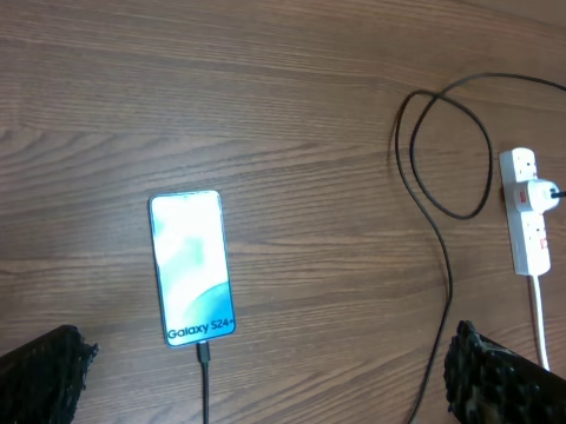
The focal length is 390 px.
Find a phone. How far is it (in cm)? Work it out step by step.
Location: (185, 212)
Edges: (183, 193), (201, 340)
Size in the image = sqrt((201 - 183)**2 + (340 - 193)**2) = 148 px
Physical size ~ 15.7 cm
Depth = focal length * physical size / size in the image = 390 * 15.7 / 148 = 41.4 cm
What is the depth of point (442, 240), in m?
0.555
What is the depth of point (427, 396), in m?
0.528
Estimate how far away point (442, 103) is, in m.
0.594
